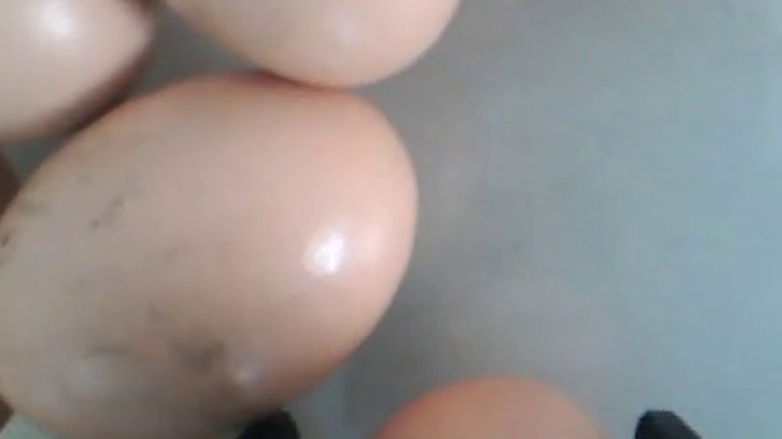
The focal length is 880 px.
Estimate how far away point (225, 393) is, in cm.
9.4
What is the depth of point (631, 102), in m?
0.125
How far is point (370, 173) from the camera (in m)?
0.097
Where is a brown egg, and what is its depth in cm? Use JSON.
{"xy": [209, 247], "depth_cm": 8.9}
